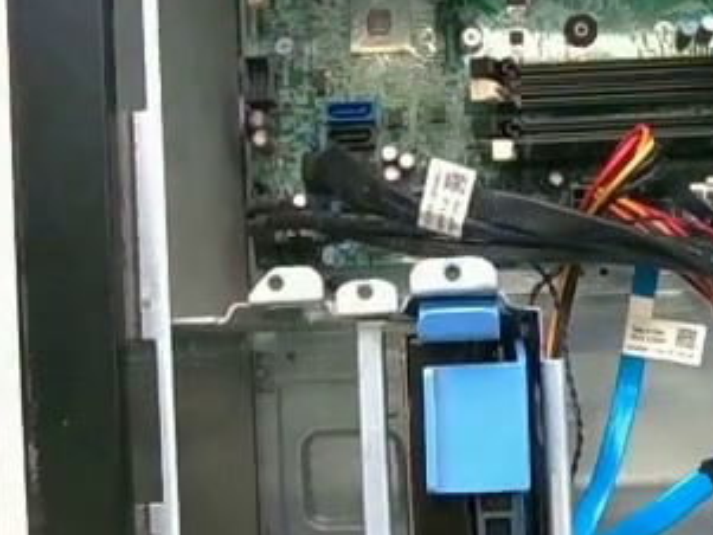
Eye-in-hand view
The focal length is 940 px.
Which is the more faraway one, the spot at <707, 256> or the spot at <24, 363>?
spot at <707, 256>

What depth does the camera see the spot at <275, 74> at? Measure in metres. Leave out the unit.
0.338

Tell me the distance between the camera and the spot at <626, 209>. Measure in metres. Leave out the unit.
0.279

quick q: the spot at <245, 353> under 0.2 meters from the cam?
nope

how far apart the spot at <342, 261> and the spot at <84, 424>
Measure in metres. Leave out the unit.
0.162

